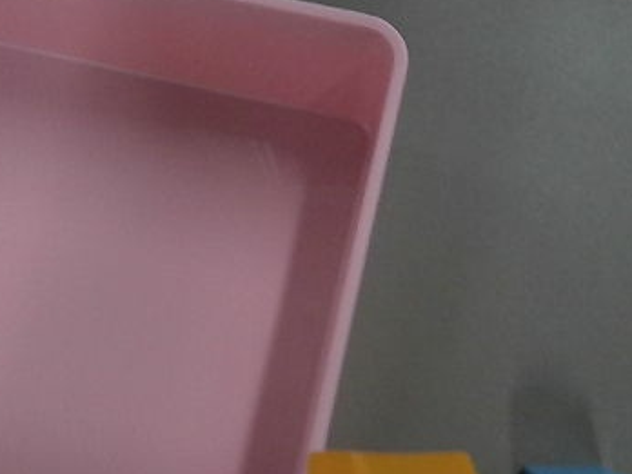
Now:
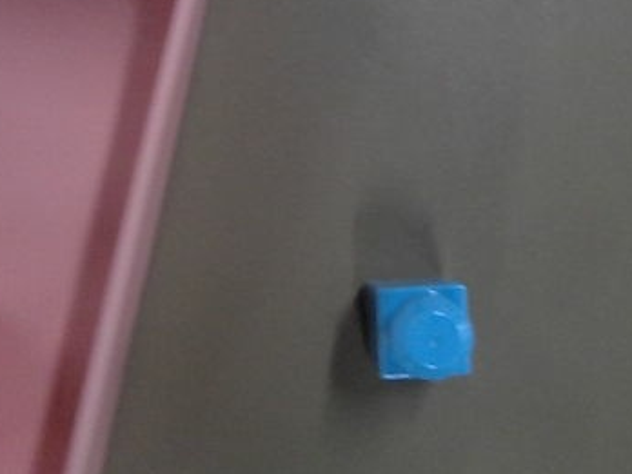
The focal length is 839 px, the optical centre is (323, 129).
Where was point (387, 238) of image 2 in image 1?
[544, 422]
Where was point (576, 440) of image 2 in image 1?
out of view
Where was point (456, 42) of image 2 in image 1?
[608, 224]
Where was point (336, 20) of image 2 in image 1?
[489, 202]
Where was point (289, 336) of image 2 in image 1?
out of view
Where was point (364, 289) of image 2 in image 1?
out of view
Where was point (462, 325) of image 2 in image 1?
out of view
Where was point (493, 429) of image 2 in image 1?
out of view
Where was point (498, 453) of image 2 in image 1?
out of view
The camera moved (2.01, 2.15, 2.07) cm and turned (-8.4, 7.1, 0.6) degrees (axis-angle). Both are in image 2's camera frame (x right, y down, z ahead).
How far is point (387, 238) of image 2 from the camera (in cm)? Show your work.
Same point in image 1: (544, 422)
Lens distortion: small
Without the rotation = (544, 422) rotated by (8.4, -7.1, -0.6) degrees = (432, 283)
Disparity in x = 432 - 387 = 45 px
Pixels from centre = 432 - 323 = 109 px
Depth = (focal length · move right - pixels from centre · move ahead) / disparity = (839 · 2.01 - 109 · 2.07) / 45 = (1686.39 - 225.63) / 45 = 1460.76 / 45 = 32.5 cm
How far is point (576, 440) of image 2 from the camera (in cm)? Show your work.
Same point in image 1: out of view, so can't triangulate
Depth by eye ≈ 32.8 cm
